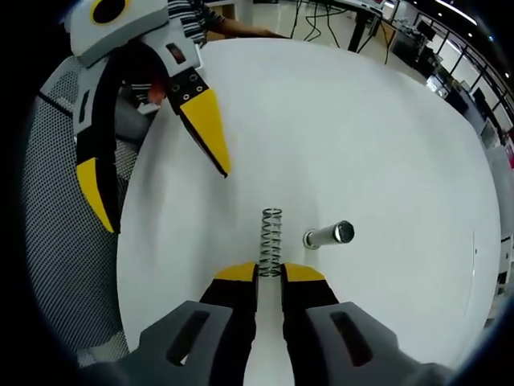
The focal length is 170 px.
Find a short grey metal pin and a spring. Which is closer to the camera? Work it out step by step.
Short grey metal pin: at (341, 232), depth ≈ 7.6 cm
Spring: at (271, 216), depth ≈ 13.1 cm
Compare the depths: 7.6 < 13.1
Closer to the camera: short grey metal pin
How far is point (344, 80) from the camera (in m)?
0.217
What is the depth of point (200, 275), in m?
0.119
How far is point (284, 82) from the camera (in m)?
0.204
